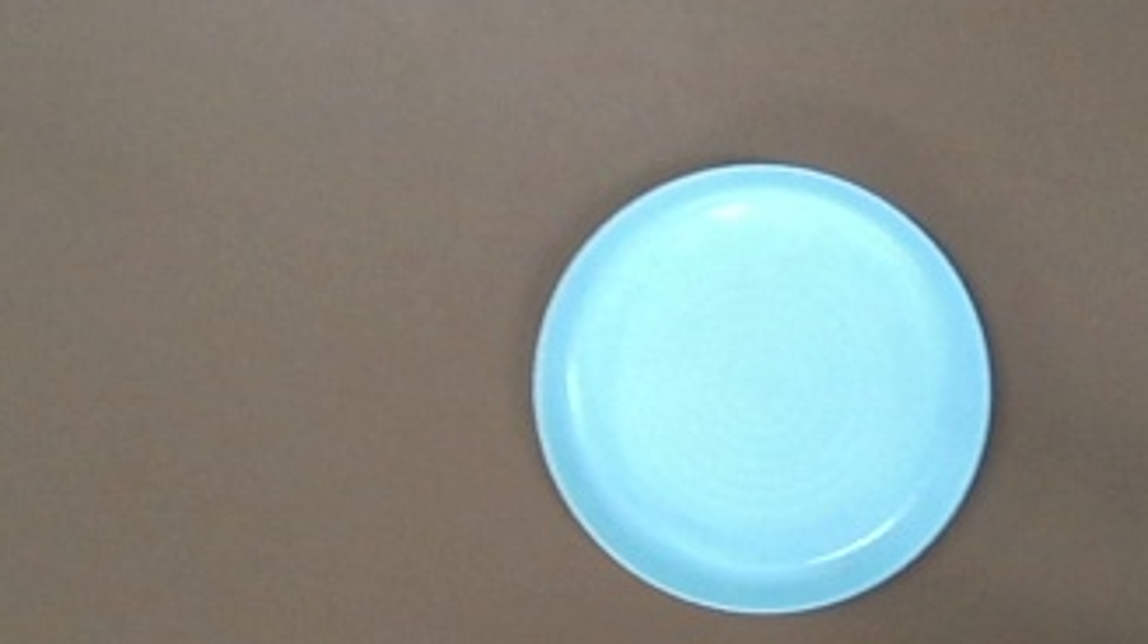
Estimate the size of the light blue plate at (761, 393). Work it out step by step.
Real size ≈ 18.6 cm
Edges: (537, 388), (988, 388)
Size in the image = 988 - 537 = 451 px
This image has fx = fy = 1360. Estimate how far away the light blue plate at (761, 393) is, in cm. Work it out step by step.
Depth = focal length · real size / size in the image = 1360 · 18.6 / 451 = 56.1 cm
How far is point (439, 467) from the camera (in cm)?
59.5
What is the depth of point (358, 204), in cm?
58.8
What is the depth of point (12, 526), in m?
0.623
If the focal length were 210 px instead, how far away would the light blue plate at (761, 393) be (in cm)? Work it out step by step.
Depth = focal length · real size / size in the image = 210 · 18.6 / 451 = 8.7 cm
